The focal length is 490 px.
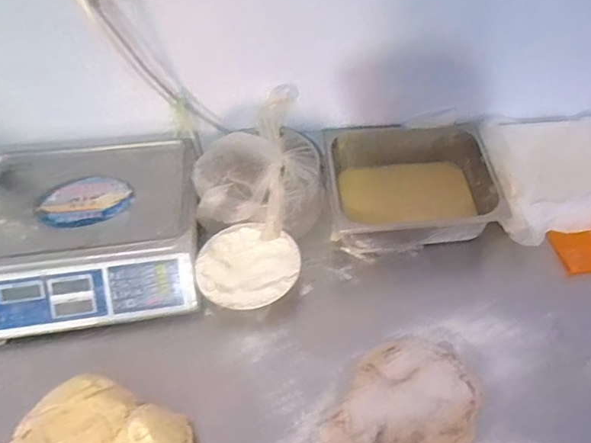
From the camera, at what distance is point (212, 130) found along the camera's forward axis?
1.005 meters

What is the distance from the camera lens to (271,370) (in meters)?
0.805

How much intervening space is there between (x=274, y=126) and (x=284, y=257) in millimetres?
263

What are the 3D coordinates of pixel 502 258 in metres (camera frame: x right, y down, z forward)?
(0.399, 0.071, 0.893)

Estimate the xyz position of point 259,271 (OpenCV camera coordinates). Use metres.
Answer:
(-0.055, 0.087, 0.878)

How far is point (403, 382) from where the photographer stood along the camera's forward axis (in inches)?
28.54

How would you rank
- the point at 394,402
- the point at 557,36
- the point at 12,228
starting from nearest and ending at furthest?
the point at 394,402 < the point at 12,228 < the point at 557,36

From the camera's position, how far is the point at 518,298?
2.843 ft

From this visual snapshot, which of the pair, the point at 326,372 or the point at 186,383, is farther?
the point at 186,383

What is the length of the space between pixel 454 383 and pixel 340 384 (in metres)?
0.183

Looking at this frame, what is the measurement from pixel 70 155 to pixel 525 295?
86.7cm

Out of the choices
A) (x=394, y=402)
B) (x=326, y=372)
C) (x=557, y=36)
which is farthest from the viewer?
(x=557, y=36)

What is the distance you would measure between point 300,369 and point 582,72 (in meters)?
0.941

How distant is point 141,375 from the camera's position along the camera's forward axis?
92.6 centimetres

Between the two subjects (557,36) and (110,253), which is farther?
(557,36)

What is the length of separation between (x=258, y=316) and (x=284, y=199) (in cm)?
20.9

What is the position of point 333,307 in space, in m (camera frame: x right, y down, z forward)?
(0.074, 0.157, 0.899)

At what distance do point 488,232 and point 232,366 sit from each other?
0.535 metres

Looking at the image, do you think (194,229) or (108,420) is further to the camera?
(194,229)

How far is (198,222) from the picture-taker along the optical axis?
0.941 metres

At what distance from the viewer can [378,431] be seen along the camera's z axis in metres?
0.702

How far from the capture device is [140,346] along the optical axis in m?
0.931

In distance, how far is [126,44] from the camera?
827 millimetres
